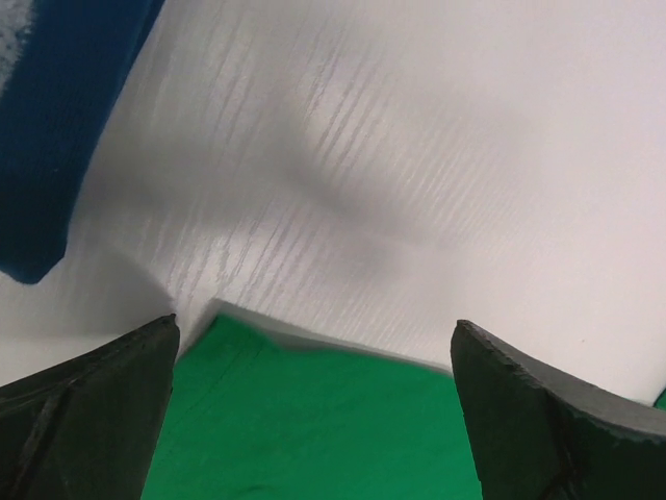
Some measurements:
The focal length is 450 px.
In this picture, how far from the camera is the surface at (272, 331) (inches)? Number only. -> 6.5
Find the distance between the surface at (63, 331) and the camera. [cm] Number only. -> 13.7
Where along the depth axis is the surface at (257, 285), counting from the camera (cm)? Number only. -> 15.3
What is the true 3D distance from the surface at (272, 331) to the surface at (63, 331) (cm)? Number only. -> 6.7
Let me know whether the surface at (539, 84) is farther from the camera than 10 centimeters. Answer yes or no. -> Yes.
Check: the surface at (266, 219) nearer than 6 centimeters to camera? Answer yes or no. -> No.
